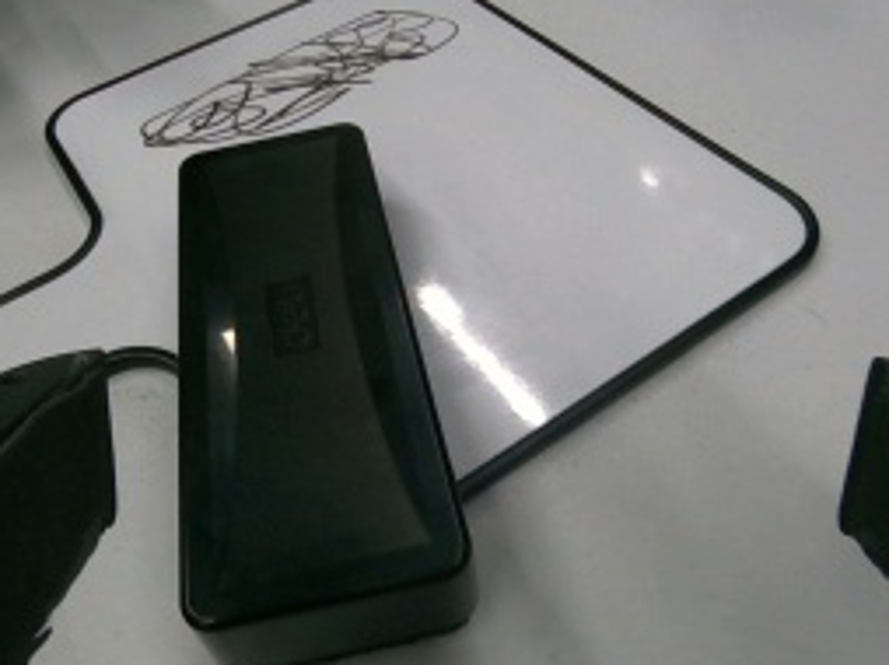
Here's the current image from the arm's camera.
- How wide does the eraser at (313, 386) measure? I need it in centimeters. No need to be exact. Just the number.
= 5
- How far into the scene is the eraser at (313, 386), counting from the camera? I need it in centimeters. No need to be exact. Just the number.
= 15
